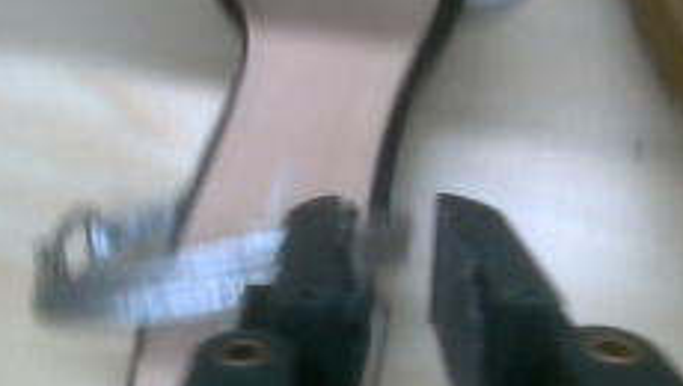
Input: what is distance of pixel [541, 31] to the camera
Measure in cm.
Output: Approximately 20.8 cm.
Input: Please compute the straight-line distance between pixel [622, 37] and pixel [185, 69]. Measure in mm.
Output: ~143 mm
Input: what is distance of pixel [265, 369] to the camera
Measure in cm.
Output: I'd estimate 6.7 cm.
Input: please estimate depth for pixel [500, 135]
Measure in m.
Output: 0.201 m, roughly.
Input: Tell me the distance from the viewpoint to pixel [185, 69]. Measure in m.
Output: The depth is 0.223 m.
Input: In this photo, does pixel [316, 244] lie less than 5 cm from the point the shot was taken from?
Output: nope
